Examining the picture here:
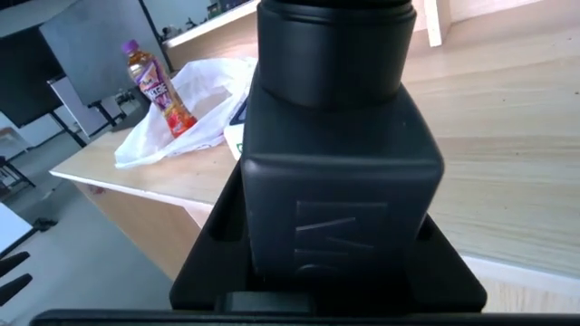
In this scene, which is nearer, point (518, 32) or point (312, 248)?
point (312, 248)

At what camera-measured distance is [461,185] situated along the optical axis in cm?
25.3

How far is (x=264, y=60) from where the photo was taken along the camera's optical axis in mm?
66

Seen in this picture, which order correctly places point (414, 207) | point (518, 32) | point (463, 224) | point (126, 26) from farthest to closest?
point (126, 26) → point (518, 32) → point (463, 224) → point (414, 207)

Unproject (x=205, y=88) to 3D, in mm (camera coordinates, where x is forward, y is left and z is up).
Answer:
(737, 203, 192)

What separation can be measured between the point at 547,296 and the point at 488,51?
345 mm

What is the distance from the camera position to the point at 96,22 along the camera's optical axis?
94.8cm

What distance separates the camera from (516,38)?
1.305 ft

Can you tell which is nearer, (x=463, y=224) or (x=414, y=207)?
(x=414, y=207)

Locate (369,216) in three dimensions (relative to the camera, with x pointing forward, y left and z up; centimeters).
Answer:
(6.0, -1.6, -1.0)

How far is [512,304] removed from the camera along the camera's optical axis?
0.654 ft

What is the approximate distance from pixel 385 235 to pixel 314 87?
3.5cm

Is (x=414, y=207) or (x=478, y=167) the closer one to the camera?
(x=414, y=207)

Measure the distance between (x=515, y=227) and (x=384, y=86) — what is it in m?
0.208

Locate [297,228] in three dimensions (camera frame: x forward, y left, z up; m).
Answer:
(0.063, -0.002, -0.013)

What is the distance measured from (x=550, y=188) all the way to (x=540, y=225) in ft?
0.113

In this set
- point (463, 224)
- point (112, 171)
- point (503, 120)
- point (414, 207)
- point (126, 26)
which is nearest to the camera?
point (414, 207)

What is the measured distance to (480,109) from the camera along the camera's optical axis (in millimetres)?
316

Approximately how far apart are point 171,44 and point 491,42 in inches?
31.52

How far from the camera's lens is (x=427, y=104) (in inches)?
14.46

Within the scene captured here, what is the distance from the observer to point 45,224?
9.577ft

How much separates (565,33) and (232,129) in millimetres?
432

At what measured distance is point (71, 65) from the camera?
110.0cm
